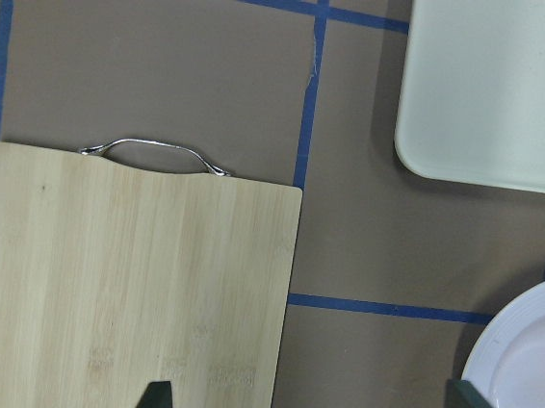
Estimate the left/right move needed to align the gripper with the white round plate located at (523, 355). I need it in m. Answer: Right 0.213 m
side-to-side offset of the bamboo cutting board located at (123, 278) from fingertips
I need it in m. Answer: Left 0.130 m
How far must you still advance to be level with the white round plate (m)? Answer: Roughly 0.234 m
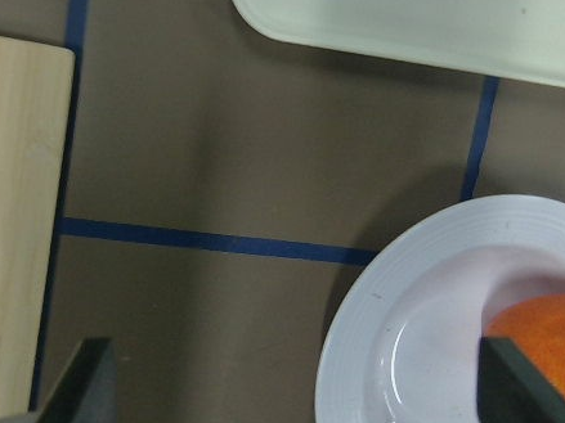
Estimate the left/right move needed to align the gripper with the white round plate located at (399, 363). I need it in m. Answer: Right 0.081 m
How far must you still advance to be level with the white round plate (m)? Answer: Roughly 0.194 m
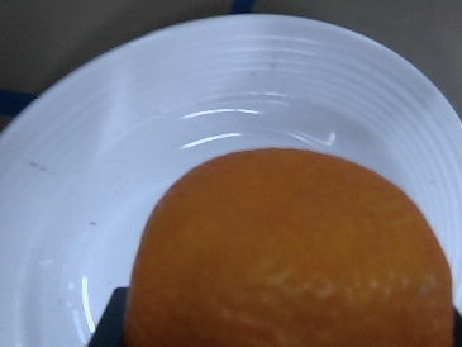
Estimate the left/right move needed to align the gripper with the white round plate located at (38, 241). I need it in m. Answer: Left 0.079 m
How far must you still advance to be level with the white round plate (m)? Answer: Roughly 0.047 m
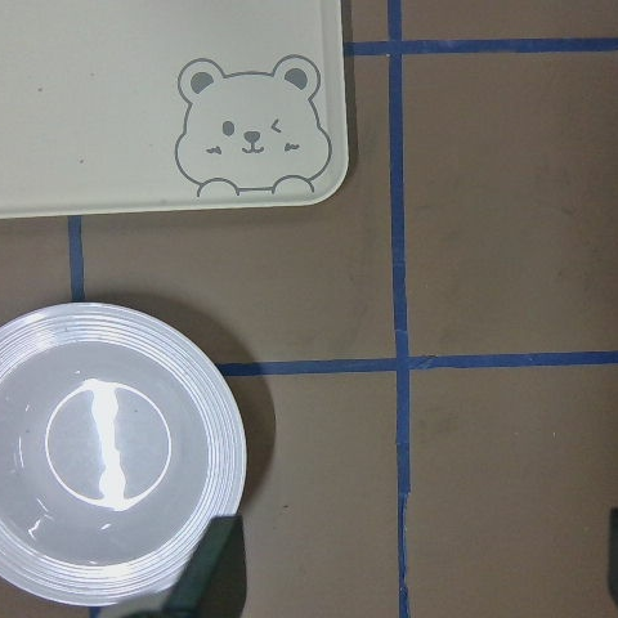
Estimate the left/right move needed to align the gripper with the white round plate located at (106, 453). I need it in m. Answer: Left 0.221 m
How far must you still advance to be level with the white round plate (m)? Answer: Roughly 0.290 m
